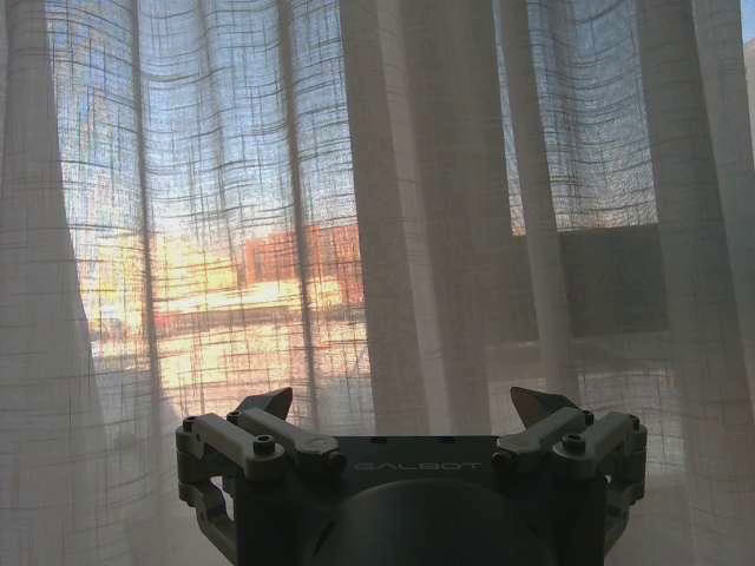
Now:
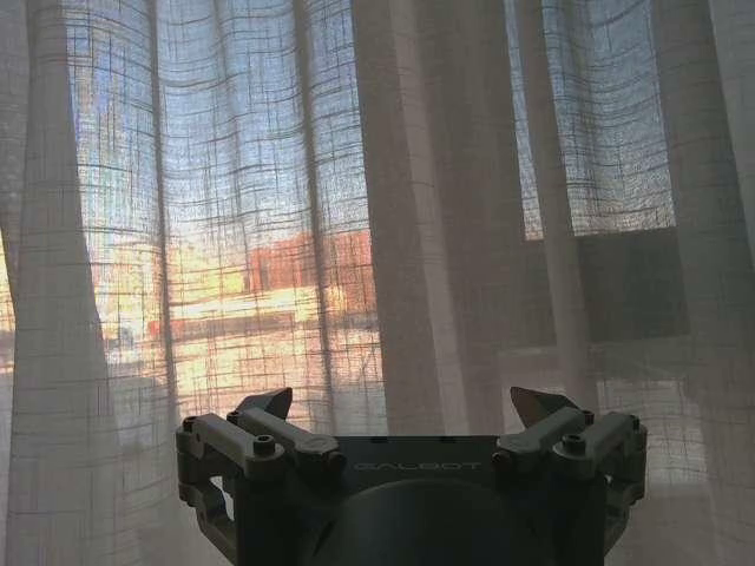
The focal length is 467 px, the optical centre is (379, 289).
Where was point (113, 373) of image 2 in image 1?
[96, 369]
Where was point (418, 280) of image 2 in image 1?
[403, 276]
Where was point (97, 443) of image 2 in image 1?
[78, 442]
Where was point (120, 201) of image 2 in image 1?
[102, 197]
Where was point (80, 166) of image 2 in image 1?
[60, 163]
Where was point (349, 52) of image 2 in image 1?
[332, 48]
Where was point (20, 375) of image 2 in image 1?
[1, 372]
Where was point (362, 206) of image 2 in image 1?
[344, 203]
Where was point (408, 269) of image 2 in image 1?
[394, 266]
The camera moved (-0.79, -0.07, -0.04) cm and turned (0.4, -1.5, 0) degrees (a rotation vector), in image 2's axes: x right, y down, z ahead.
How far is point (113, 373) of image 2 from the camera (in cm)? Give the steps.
Match in image 1: (96, 369)
Lens distortion: small
Corrected for the turn = (96, 369) rotated by (-0.4, 1.5, 0) degrees = (112, 371)
Disparity in y = 371 - 373 = -2 px, too small to triangulate
Depth ≈ 160.9 cm
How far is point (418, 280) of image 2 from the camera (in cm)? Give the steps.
Match in image 1: (403, 276)
Lens distortion: small
Corrected for the turn = (403, 276) rotated by (-0.4, 1.5, 0) degrees = (415, 279)
Disparity in x = 415 - 418 = -3 px, too small to triangulate
Depth ≈ 165.7 cm
